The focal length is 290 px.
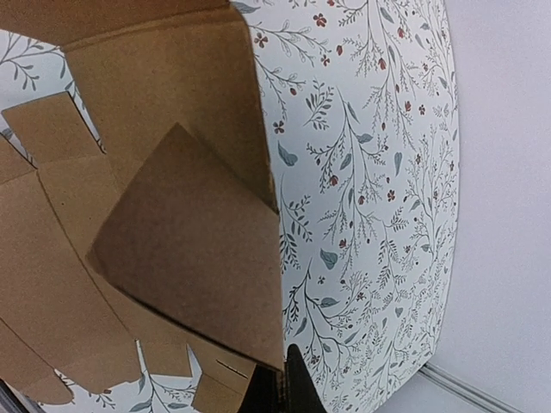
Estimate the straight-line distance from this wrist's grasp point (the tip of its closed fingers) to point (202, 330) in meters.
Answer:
0.061

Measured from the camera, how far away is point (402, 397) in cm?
59.0

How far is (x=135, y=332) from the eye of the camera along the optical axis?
218mm

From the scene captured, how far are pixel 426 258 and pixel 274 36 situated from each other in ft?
1.400

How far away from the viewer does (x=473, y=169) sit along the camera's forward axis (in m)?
0.462

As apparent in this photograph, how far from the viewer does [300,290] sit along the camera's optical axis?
31.5 cm

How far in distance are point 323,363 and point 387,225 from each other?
333 millimetres

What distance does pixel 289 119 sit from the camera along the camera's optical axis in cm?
26.8

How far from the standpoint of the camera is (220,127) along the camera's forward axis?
0.072m

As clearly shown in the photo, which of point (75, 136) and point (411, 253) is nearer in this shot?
point (75, 136)

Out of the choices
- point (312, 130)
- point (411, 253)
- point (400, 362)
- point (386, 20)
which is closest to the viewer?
point (312, 130)

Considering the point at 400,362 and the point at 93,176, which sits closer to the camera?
the point at 93,176

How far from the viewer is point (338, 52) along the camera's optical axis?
0.931 feet

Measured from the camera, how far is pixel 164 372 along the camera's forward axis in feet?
0.798

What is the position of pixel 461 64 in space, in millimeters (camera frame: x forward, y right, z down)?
(417, 333, -255)

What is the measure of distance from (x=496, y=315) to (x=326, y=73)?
580 mm

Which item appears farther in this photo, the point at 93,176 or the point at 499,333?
the point at 499,333

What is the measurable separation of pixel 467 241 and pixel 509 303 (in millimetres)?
162

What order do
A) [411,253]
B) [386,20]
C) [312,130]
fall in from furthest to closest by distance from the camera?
[411,253] → [386,20] → [312,130]

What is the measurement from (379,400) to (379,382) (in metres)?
0.080

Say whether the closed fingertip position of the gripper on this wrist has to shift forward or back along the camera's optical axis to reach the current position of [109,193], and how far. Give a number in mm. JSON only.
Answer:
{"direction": "forward", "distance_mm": 67}

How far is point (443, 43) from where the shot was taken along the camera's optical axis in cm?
39.8

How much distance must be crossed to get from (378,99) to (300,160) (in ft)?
0.458

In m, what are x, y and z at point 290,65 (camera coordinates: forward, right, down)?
(0.257, 0.013, -0.131)

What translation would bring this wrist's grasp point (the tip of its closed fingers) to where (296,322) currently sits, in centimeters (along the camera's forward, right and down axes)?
(22.8, 2.2, 8.3)

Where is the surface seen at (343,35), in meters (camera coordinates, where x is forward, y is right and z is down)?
(0.283, 0.074, -0.187)

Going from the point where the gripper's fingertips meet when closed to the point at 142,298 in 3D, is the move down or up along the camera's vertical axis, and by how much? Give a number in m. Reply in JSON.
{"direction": "up", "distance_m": 0.040}
